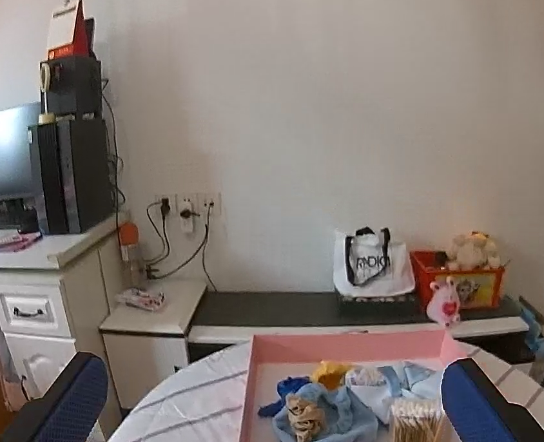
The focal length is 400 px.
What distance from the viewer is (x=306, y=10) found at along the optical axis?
134.1cm

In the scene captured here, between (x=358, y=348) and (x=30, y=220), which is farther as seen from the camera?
(x=30, y=220)

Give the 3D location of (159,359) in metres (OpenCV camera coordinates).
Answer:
(-0.374, 0.453, 1.266)

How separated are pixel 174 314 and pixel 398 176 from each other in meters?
0.95

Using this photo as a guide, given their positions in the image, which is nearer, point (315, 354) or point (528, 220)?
point (315, 354)

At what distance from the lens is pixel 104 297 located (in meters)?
1.37

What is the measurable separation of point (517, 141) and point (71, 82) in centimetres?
164.4

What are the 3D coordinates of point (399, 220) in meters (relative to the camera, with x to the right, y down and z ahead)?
(0.483, -0.004, 1.501)

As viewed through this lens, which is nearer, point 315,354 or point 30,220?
point 315,354

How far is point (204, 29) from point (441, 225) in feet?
3.81

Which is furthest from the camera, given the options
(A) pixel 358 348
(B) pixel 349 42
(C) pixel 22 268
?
(B) pixel 349 42

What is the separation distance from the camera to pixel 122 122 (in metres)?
1.50

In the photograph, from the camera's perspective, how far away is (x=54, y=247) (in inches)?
46.92

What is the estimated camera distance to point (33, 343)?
1126 millimetres

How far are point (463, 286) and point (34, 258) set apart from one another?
56.97 inches

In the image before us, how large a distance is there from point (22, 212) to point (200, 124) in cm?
84.0

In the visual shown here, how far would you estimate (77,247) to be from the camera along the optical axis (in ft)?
3.99

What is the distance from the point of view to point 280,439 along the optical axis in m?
0.44

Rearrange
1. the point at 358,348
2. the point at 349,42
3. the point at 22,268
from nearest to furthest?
the point at 358,348, the point at 22,268, the point at 349,42

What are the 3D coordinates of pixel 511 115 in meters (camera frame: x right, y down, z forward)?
(0.916, -0.419, 1.349)

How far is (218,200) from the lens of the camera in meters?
1.54

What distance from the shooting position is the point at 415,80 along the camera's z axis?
136.4cm

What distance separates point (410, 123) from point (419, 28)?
0.37m
